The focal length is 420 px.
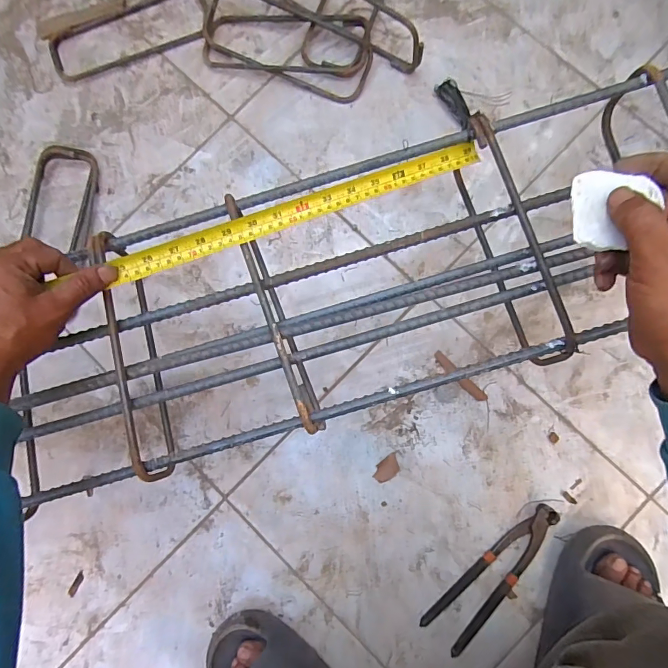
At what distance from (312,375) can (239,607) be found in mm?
327

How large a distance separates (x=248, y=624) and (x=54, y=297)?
0.436 meters

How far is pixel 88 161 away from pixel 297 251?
1.143 ft

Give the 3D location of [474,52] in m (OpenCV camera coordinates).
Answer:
(0.215, -0.422, 0.669)

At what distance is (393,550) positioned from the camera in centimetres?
53.8

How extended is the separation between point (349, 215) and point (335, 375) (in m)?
0.236

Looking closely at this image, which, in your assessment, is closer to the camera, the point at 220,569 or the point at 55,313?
the point at 55,313

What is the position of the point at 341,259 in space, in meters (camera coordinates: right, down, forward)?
(0.008, -0.069, 0.410)

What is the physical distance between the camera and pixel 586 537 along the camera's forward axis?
0.498m

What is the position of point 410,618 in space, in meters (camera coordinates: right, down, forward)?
(0.101, 0.376, 0.521)

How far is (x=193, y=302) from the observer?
414 mm

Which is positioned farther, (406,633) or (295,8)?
(295,8)

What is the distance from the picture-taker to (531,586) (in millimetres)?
519

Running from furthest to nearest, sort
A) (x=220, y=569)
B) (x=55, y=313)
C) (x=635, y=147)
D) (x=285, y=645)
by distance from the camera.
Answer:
1. (x=635, y=147)
2. (x=220, y=569)
3. (x=285, y=645)
4. (x=55, y=313)

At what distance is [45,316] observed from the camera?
34.6 cm

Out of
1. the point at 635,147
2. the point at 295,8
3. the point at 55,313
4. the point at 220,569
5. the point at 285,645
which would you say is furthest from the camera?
the point at 295,8

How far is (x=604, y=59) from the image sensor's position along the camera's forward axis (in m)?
0.648

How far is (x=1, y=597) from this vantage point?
0.244 metres

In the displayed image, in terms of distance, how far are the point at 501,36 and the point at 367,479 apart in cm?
69.0

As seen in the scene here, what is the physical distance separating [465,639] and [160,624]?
40.6 centimetres

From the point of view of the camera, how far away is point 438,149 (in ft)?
1.416

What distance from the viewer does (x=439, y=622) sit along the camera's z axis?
51.6 cm

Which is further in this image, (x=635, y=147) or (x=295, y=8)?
(x=295, y=8)
